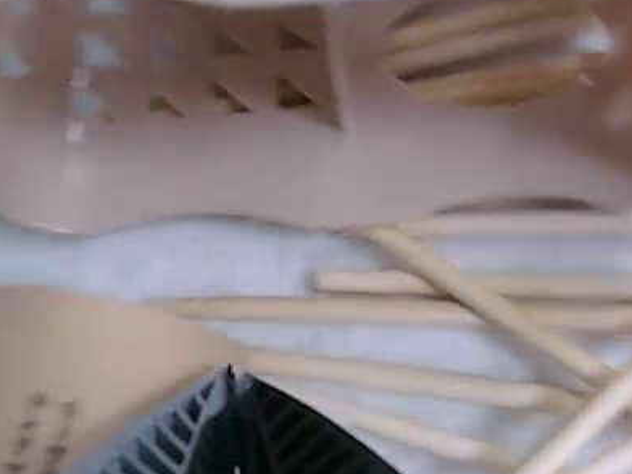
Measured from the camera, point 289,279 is 0.167 meters away.
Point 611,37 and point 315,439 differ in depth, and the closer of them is point 315,439.
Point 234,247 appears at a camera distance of 0.171 meters.
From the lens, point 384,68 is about 0.174 meters away.
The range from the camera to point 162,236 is 0.174 meters.
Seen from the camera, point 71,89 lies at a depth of 0.170 meters.
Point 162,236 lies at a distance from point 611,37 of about 0.113 meters.
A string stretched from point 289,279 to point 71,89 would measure 0.068 meters.
